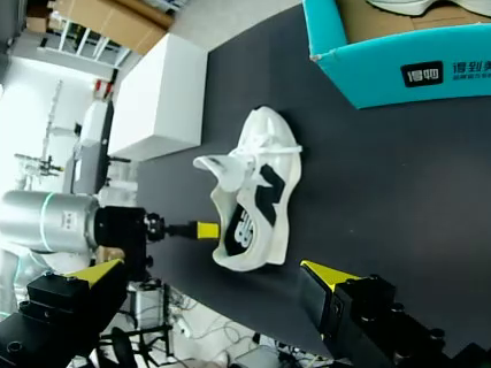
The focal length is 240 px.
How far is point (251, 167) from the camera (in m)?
0.38
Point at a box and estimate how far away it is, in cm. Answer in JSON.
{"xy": [79, 2], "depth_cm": 226.7}
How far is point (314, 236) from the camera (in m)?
0.36
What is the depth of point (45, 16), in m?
2.89
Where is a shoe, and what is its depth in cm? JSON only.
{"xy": [259, 175], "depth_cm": 37.5}
